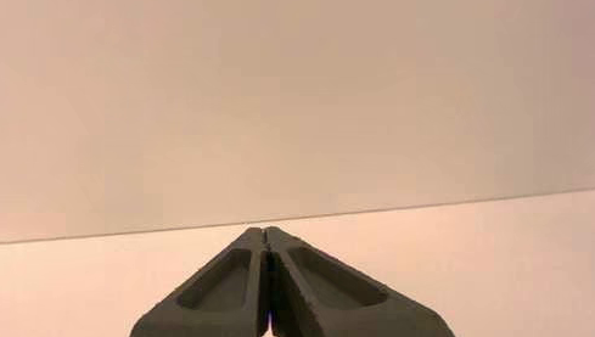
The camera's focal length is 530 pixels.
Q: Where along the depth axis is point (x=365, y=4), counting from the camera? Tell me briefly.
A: About 0.594 meters.
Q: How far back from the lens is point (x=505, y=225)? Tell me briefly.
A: Roughly 0.778 meters from the viewpoint.
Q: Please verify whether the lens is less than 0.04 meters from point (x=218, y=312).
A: nope
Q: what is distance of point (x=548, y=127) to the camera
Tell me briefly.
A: 0.775 meters or so.
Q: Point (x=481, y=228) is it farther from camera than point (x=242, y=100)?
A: yep
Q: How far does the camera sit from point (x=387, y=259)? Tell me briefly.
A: Approximately 0.701 meters.
